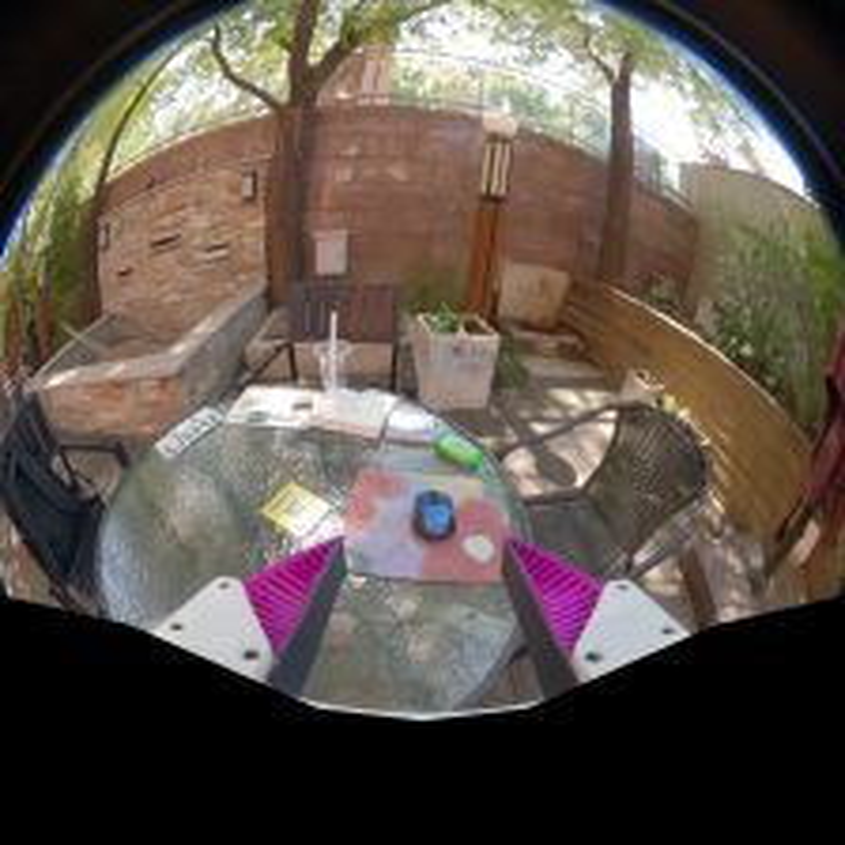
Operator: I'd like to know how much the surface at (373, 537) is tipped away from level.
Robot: 1°
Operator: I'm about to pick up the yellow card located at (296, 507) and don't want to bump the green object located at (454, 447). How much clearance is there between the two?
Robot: 237 mm
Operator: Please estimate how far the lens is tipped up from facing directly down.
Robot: 55°
